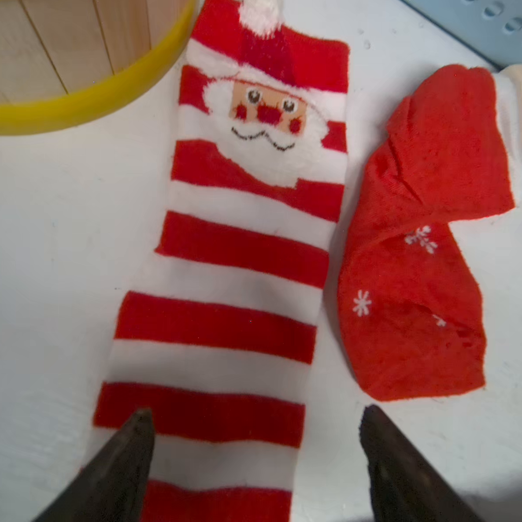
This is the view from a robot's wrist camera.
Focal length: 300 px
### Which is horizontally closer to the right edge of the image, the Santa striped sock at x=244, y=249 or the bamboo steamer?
the Santa striped sock

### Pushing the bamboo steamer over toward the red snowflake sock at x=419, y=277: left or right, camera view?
right

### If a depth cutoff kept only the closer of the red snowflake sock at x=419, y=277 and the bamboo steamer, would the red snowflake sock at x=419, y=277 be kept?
no

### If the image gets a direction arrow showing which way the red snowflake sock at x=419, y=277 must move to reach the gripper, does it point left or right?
left

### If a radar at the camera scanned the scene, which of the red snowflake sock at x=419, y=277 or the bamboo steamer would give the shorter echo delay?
the bamboo steamer

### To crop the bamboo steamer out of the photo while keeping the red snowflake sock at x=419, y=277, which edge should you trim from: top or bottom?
top

